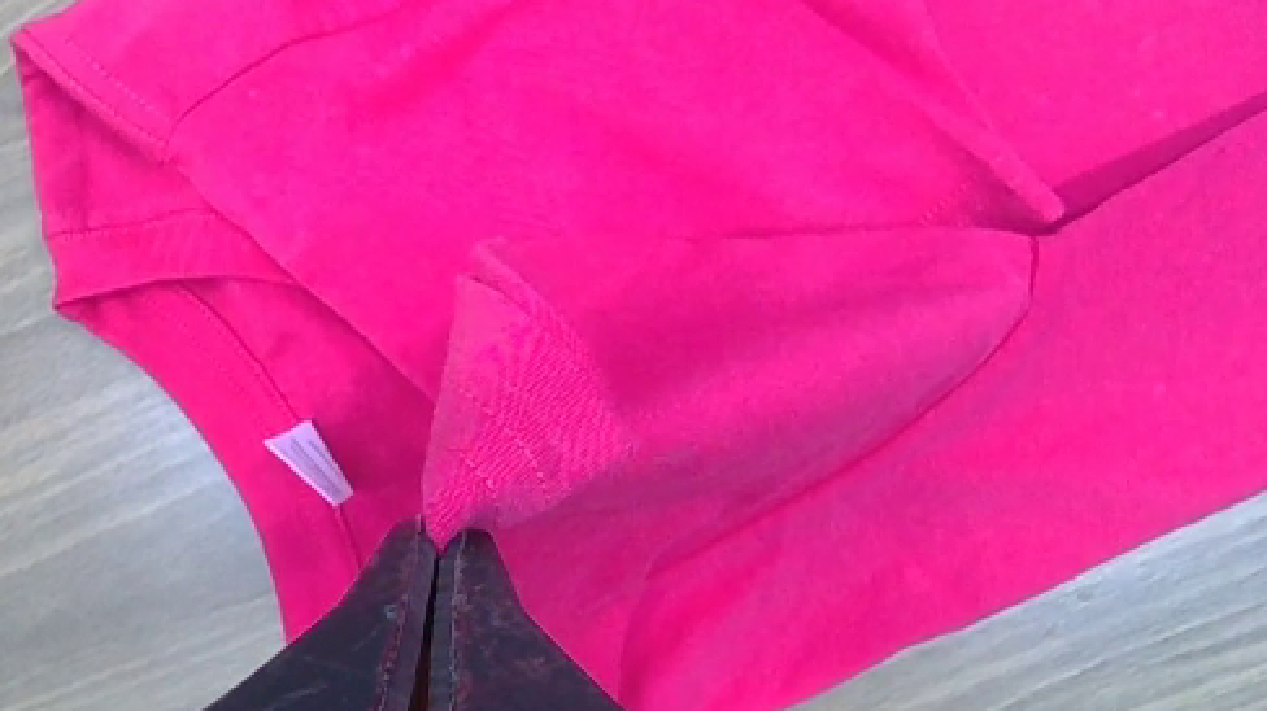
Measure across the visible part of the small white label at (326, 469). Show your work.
Real size ~ 2.6 cm
Edge pixels: (284, 431), (351, 491)
Size in the image = sqrt((351 - 284)**2 + (491 - 431)**2) = 90 px
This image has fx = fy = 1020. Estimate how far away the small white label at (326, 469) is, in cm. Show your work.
Depth = focal length * real size / size in the image = 1020 * 2.6 / 90 = 29.5 cm
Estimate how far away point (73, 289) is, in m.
0.289
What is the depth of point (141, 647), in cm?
31.3
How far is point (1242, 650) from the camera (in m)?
0.279
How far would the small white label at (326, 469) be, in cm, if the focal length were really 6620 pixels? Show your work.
Depth = focal length * real size / size in the image = 6620 * 2.6 / 90 = 191.2 cm
